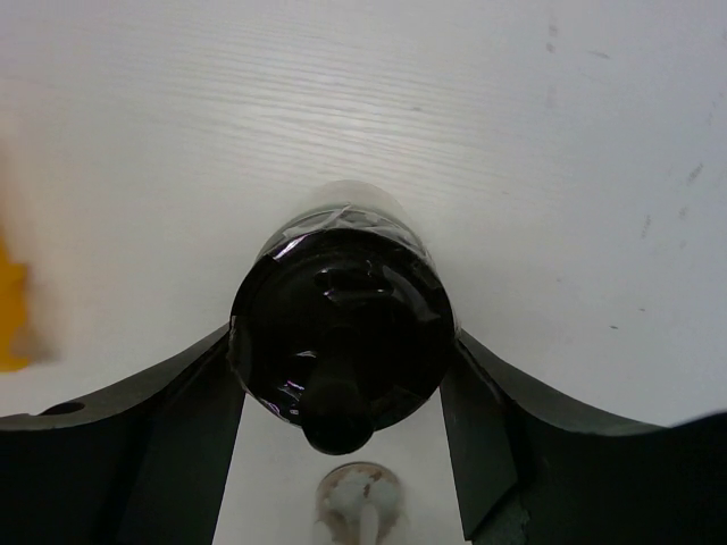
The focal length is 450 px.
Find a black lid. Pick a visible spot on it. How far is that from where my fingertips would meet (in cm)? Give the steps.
Where the fingertips would meet: at (345, 328), depth ≈ 14.9 cm
Black lid: at (341, 329), depth ≈ 11.2 cm
Ahead = object depth − fingertip depth = 11.2 − 14.9 = -3.7 cm
Right of the fingertips ≈ 0.1 cm
Down from the fingertips ≈ -0.4 cm
Total distance = √(ahead² + right² + down²) = √((-3.7)² + 0.1² + (-0.4)²) = 3.7 cm
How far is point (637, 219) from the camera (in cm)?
28.5
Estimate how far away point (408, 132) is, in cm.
27.1
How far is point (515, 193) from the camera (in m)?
0.280
